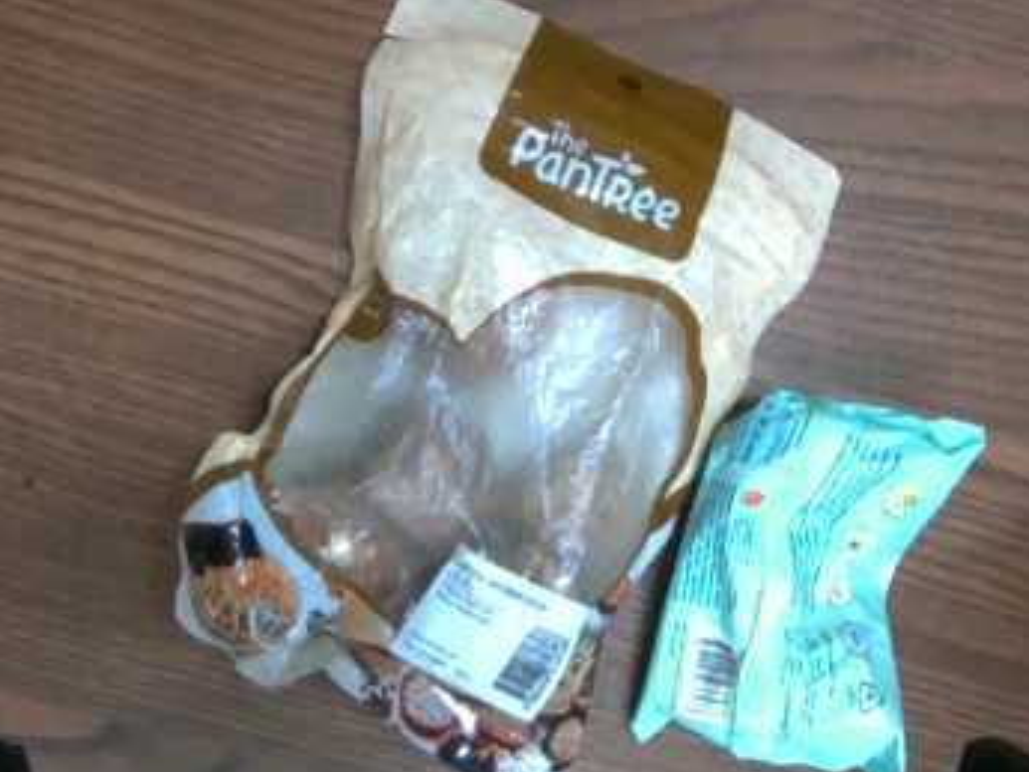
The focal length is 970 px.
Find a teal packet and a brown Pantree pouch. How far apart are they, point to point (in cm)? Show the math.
Teal packet: pixel (827, 481), depth ~ 28.7 cm
Brown Pantree pouch: pixel (425, 526), depth ~ 27.6 cm
Gap across the image ~ 11.9 cm
Depth gap = 28.7 - 27.6 = 1.1 cm
Straight-line distance = sqrt(gap across the image**2 + depth gap**2) = sqrt(11.9**2 + 1.1**2) = 12.0 cm
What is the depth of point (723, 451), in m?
0.296
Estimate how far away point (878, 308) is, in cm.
32.4
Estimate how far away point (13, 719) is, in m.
0.298
